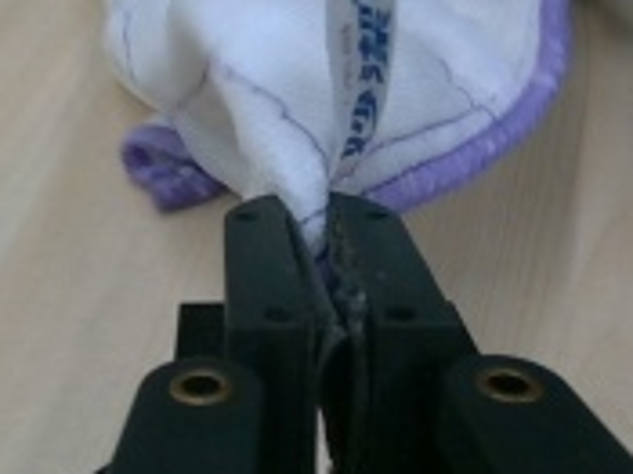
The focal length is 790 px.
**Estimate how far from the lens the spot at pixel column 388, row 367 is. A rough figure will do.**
It's 8 centimeters away.

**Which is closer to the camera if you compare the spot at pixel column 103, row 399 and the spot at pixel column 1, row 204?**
The spot at pixel column 103, row 399 sits closer.

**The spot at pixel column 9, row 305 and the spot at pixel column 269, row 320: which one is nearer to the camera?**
The spot at pixel column 269, row 320 is the nearer one.

